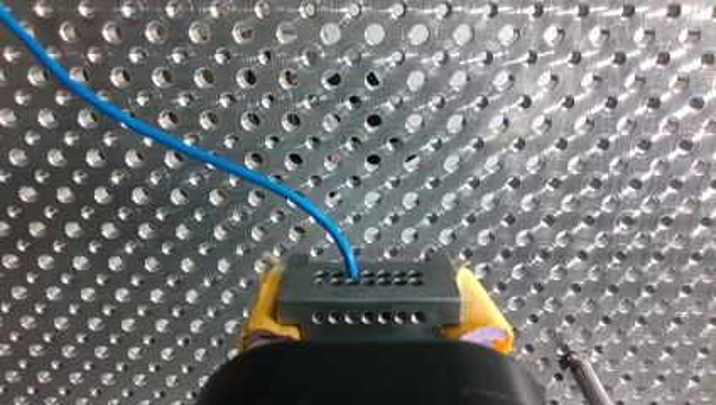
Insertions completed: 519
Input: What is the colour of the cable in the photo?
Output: Blue
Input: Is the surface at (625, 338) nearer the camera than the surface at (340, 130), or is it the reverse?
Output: The surface at (340, 130) is in front.
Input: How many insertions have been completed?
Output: 519 insertions
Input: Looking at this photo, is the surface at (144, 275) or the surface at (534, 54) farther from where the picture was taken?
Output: My answer is the surface at (144, 275).
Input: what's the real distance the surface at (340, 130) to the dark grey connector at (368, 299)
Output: 14.7 cm or so.
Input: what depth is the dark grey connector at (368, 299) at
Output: 11.6 cm, roughly.
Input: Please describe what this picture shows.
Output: A dark grey rectangular connector with rows of holes and a blue cable attached is positioned between yellow-orange gripper fingers, above a perforated metal surface.
